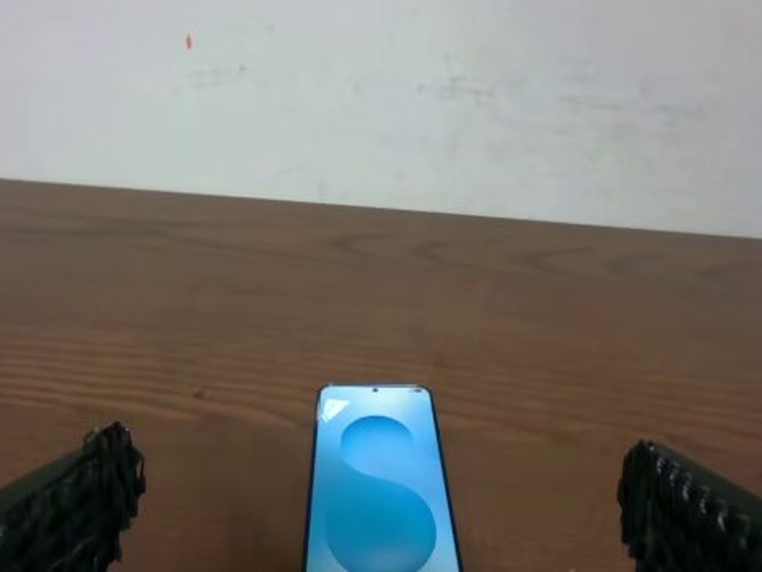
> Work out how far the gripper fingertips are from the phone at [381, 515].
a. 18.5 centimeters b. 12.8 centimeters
a
